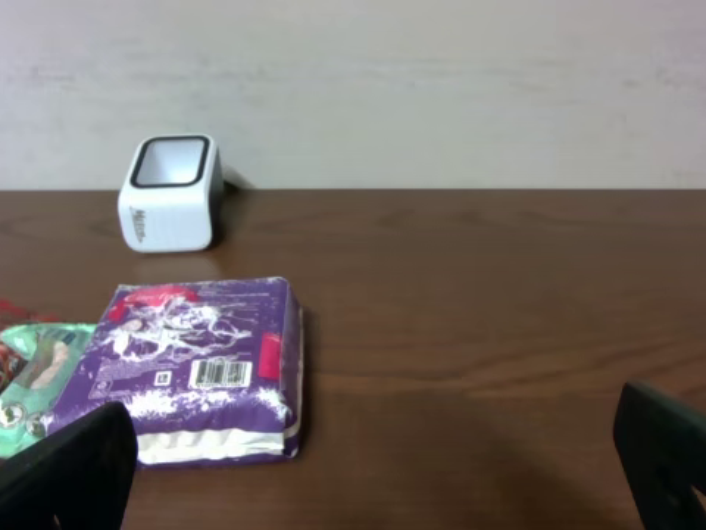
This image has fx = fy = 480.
<question>Must the barcode near (215, 374) go left or right to be in the horizontal centre of the picture?</question>
<answer>Right</answer>
<question>Can you tell me whether moving the gripper 30 centimeters forward would leave its fingertips short of the barcode near (215, 374)? Reply YES or NO.</question>
<answer>NO</answer>
